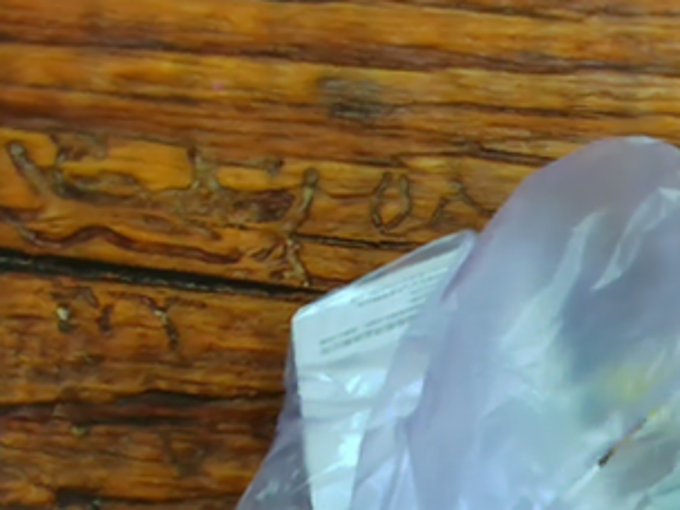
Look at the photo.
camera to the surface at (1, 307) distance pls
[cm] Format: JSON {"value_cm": 45.5}
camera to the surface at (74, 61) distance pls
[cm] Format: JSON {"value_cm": 46.4}
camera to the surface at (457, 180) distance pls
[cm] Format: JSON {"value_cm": 44.7}
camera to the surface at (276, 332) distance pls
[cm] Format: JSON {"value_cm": 44.5}
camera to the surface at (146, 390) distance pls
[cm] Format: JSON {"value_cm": 44.6}
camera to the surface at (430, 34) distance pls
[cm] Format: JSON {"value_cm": 45.4}
